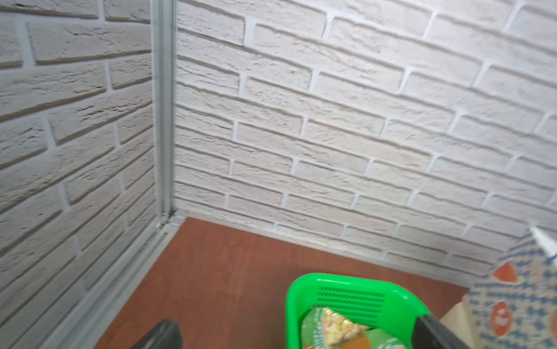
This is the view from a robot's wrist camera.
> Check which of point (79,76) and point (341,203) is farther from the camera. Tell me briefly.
Of point (79,76) and point (341,203), the one sitting further away is point (341,203).
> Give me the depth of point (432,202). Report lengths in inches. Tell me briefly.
Looking through the camera, point (432,202) is about 23.2 inches away.
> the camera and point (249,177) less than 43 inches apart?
yes
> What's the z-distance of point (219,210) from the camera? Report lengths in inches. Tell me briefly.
The z-distance from the camera to point (219,210) is 26.8 inches.
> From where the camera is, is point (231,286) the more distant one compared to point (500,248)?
no
